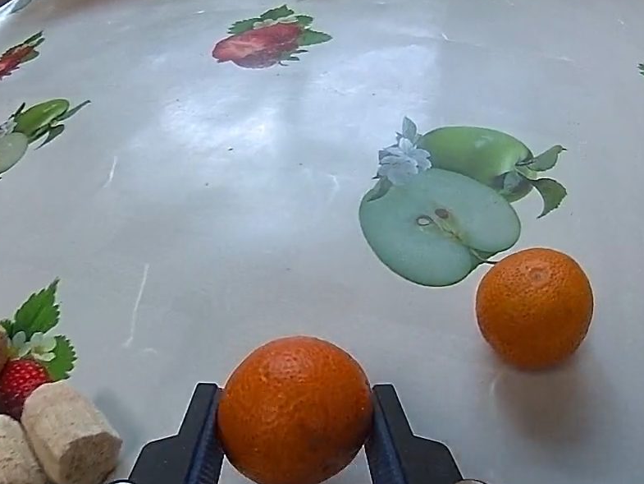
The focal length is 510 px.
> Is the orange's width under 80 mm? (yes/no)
yes
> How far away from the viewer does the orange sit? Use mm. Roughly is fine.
99
